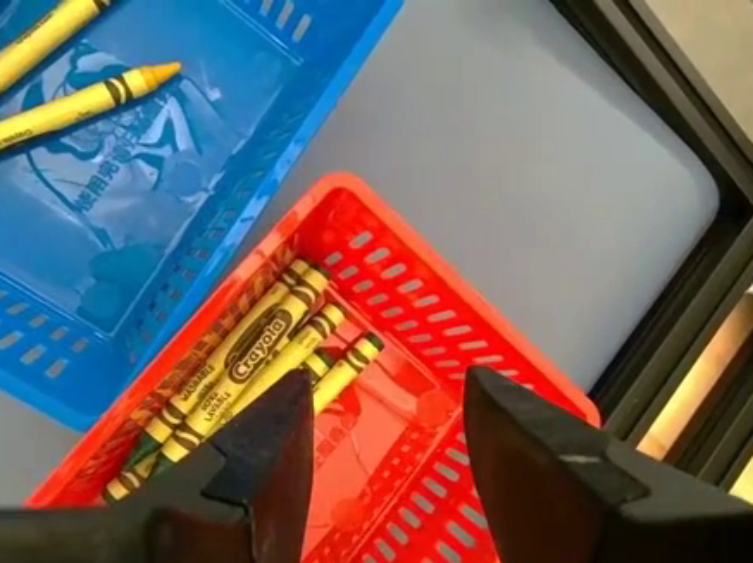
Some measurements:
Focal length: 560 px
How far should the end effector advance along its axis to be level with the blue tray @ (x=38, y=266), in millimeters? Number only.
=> 79
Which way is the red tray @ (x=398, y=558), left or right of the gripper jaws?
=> right
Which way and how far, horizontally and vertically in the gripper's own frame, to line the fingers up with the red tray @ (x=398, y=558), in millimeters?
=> right: 12 and down: 92
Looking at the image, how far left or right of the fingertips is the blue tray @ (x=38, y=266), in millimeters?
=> left: 107
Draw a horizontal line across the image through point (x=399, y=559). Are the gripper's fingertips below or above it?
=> above
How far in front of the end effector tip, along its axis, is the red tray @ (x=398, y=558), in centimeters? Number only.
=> 5.3
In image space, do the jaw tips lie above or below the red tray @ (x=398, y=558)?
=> above
